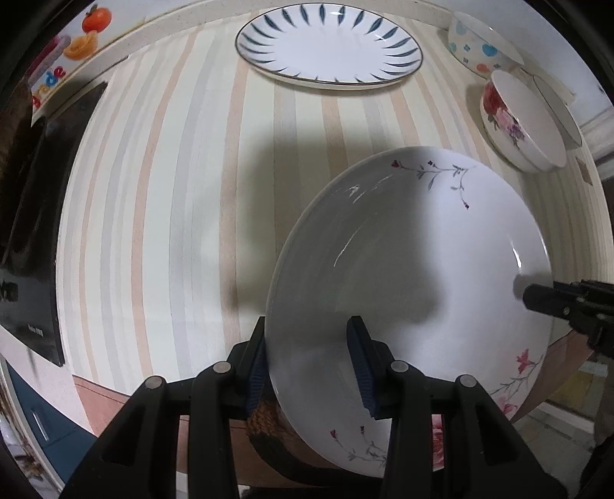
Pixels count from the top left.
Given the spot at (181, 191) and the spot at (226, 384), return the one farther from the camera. spot at (181, 191)
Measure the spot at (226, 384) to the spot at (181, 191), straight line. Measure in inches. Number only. 6.2
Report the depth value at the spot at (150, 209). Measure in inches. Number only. 6.4
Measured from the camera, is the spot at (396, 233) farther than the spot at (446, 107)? No.
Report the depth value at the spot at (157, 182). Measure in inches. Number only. 6.5
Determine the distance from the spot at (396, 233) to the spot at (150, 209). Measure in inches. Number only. 7.7
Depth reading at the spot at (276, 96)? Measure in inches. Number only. 6.8
